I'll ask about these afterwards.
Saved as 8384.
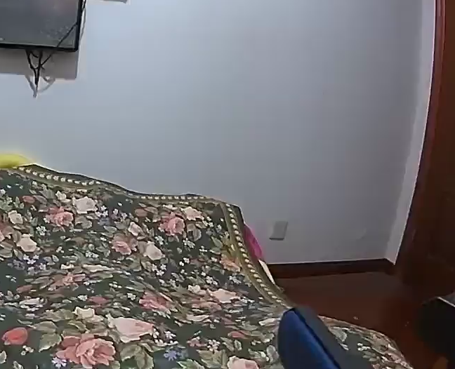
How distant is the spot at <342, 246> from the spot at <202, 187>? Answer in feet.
3.1 ft

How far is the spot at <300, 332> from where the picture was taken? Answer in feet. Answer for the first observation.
0.4 ft

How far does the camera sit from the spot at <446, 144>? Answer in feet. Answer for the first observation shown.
6.9 ft

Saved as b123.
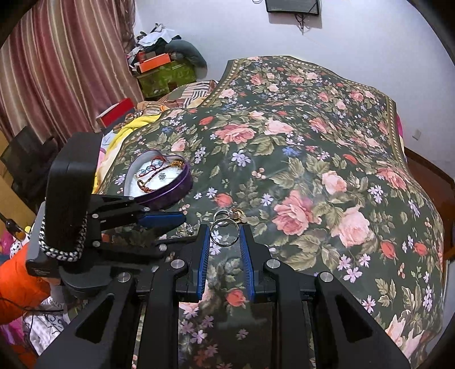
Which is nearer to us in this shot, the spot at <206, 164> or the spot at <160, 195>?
the spot at <160, 195>

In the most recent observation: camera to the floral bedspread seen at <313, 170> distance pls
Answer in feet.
0.7 ft

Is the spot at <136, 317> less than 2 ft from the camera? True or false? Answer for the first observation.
true

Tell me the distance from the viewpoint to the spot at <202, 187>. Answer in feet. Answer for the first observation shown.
6.2 ft

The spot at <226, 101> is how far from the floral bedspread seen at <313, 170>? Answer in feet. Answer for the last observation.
1.4 ft

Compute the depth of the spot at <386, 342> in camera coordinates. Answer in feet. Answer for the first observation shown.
1.8 ft

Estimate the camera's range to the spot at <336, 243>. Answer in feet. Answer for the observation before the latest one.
7.6 ft

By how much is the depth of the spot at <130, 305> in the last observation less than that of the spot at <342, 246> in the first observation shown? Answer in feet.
7.5 ft

